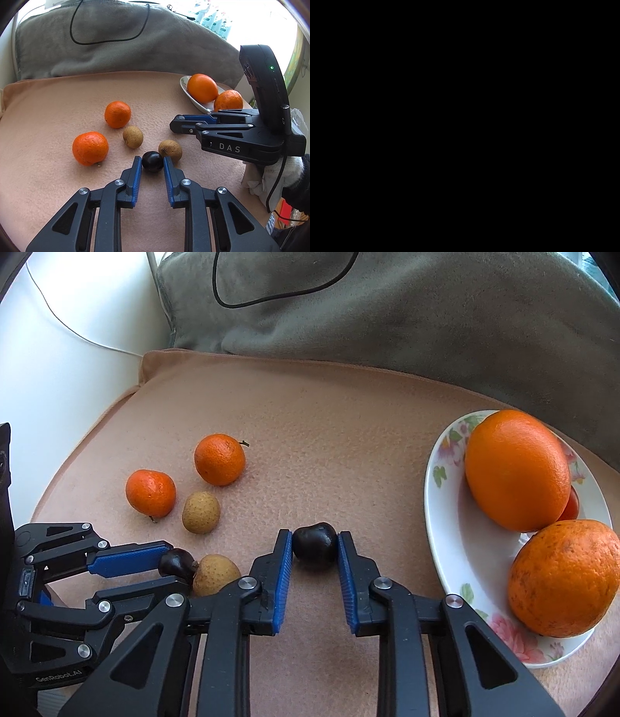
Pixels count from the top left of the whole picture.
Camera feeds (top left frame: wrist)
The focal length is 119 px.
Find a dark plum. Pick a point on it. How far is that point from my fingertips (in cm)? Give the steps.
Where the fingertips would meet: at (152, 159), depth: about 13.1 cm
Dark plum: at (152, 162), depth: about 11.6 cm
Ahead = object depth - fingertip depth = 11.6 - 13.1 = -1.5 cm
Right of the fingertips: about 0.0 cm
Down from the fingertips: about -0.2 cm
Distance = sqrt(ahead^2 + right^2 + down^2) = sqrt((-1.5)^2 + 0.0^2 + (-0.2)^2) = 1.5 cm
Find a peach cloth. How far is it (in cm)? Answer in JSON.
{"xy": [164, 91], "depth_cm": 25.6}
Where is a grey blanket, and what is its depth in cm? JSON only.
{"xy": [116, 48], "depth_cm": 20.4}
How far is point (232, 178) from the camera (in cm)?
13.7
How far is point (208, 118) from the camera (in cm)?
15.8
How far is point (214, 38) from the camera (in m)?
0.245
